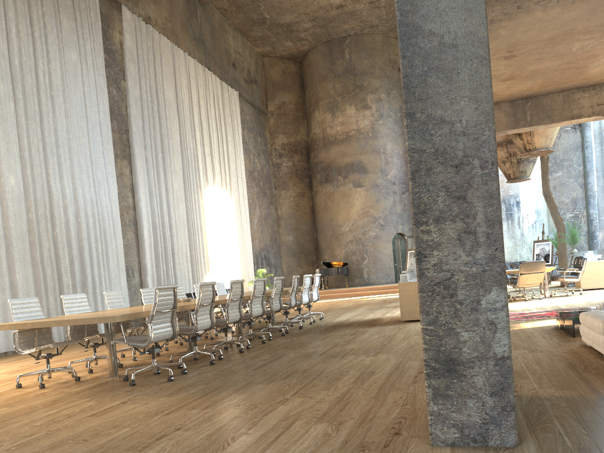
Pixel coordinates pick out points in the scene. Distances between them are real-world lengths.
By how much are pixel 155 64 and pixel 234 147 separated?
546 centimetres

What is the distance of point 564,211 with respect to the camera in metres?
15.5

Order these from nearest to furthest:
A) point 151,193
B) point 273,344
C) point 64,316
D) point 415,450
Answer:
1. point 415,450
2. point 64,316
3. point 273,344
4. point 151,193

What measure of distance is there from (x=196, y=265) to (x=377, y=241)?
9.91 m

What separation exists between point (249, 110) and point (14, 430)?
2105 cm

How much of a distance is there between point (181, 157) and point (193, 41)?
4.79 m

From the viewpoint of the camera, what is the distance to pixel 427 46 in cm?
290

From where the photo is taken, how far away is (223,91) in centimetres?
2106

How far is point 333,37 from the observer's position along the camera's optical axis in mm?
25169

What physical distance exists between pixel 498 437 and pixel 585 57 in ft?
24.2

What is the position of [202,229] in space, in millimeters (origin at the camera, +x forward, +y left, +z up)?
(17728, 3289, -113)

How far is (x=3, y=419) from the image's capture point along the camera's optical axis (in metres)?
4.30

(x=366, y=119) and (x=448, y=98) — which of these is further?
(x=366, y=119)

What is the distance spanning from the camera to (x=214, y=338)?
9.64 m

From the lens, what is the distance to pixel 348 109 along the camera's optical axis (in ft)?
81.6

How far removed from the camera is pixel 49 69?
39.4ft

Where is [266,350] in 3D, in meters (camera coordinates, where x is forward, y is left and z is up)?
(7.29, 0.50, -1.73)

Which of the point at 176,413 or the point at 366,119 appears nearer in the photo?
the point at 176,413

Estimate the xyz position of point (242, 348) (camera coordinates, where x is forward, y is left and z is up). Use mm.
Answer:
(7209, 826, -1684)

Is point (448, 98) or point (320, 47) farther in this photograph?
point (320, 47)

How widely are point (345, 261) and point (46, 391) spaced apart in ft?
64.5

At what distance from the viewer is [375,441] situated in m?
2.90

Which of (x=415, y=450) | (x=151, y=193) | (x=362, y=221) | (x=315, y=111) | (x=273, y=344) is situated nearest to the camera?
(x=415, y=450)
